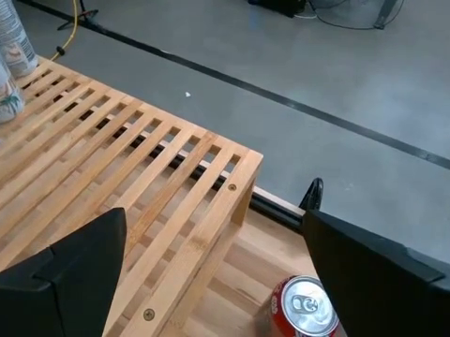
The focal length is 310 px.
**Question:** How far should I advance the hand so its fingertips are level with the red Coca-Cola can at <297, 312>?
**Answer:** 12.1 centimeters

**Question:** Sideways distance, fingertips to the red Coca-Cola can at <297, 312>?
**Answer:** Right by 8.5 centimeters

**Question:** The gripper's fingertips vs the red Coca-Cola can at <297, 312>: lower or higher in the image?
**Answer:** Higher

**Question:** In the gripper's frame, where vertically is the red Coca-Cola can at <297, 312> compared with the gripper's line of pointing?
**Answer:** Down by 16.9 centimeters

